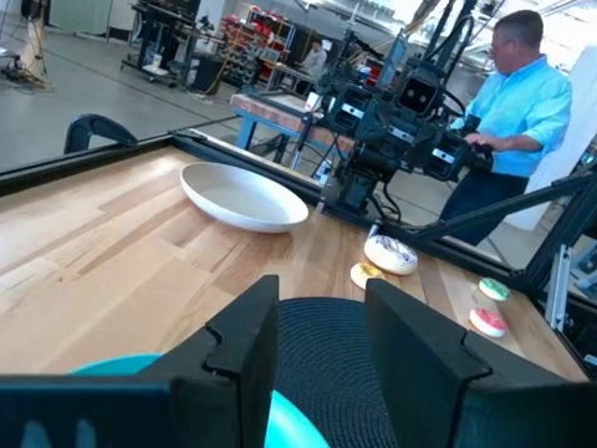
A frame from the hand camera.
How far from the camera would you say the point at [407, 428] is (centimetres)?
Approx. 8.0 cm
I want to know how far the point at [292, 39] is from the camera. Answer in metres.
Approx. 3.818 m
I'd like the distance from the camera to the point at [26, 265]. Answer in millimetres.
Approx. 342 mm
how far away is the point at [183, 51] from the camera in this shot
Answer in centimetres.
Approx. 422.5 cm
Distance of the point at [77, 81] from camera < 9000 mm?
Yes
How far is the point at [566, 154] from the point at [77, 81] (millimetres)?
Approx. 4524 mm
